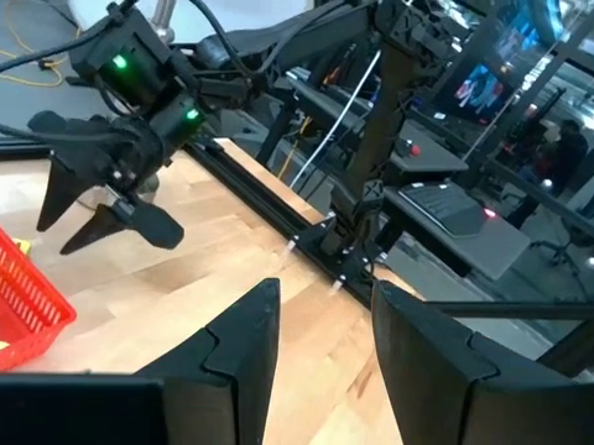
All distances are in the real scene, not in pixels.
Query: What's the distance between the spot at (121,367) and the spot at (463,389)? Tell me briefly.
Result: About 398 millimetres.
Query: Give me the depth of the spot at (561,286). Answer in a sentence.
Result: I'd estimate 3475 millimetres.
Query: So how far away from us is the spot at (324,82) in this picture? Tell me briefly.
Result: 1251 millimetres, roughly.
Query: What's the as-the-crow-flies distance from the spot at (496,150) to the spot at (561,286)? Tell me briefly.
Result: Just about 1298 millimetres.
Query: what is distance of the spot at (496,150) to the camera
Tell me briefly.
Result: About 3529 millimetres from the camera.
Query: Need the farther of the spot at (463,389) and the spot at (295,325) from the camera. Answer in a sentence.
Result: The spot at (295,325) lies farther out.
